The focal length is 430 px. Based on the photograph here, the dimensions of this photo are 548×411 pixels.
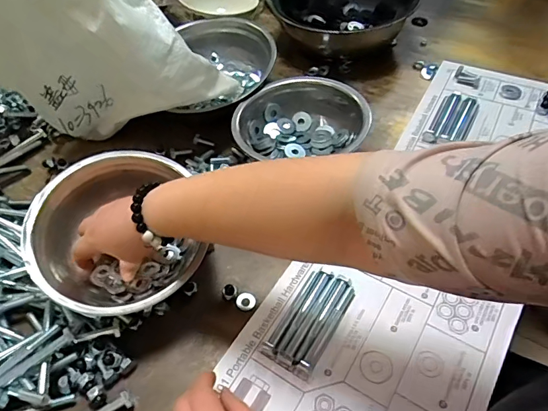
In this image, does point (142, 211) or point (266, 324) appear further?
point (266, 324)

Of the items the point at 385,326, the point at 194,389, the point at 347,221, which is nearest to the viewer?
the point at 347,221

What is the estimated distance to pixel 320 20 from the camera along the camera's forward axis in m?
0.818

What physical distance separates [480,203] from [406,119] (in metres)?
0.448

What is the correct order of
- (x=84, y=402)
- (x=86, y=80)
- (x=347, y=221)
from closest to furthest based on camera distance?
(x=347, y=221)
(x=84, y=402)
(x=86, y=80)

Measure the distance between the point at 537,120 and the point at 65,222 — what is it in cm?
66.5

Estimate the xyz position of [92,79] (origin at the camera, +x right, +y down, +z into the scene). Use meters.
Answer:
(-0.241, -0.167, 0.551)

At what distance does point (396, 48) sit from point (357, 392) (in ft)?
1.971

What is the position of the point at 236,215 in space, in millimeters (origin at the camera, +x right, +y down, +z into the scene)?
(-30, 8, 333)

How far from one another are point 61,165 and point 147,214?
0.985ft

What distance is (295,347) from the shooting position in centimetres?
42.4

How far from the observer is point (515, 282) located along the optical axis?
24.0 centimetres

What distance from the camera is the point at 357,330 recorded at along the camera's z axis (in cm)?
44.1

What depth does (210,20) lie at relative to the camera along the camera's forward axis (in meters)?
0.716

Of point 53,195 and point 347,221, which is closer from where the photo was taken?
point 347,221

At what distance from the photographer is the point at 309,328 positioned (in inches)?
17.28

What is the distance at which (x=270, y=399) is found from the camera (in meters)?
0.398

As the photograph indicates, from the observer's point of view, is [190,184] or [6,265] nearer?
[190,184]

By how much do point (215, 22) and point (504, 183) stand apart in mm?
606

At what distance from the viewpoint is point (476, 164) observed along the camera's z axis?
0.246m

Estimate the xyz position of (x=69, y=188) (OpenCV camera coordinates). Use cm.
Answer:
(-23.2, -1.9, 46.9)

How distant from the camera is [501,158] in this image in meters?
0.243

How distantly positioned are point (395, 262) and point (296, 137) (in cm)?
36.9
